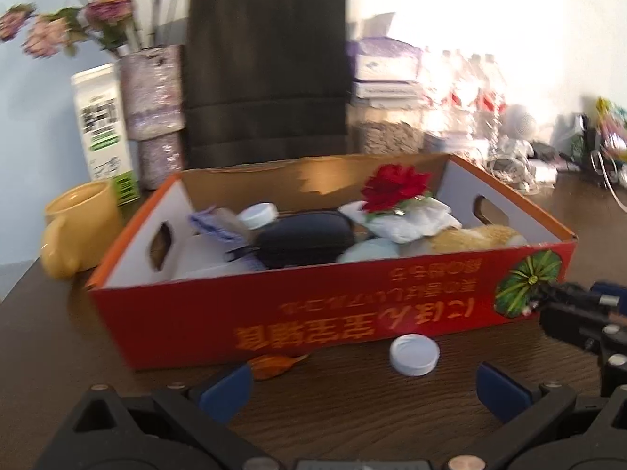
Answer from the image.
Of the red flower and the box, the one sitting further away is the red flower.
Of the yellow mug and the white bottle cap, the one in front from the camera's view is the white bottle cap.
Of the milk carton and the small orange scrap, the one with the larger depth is the milk carton.
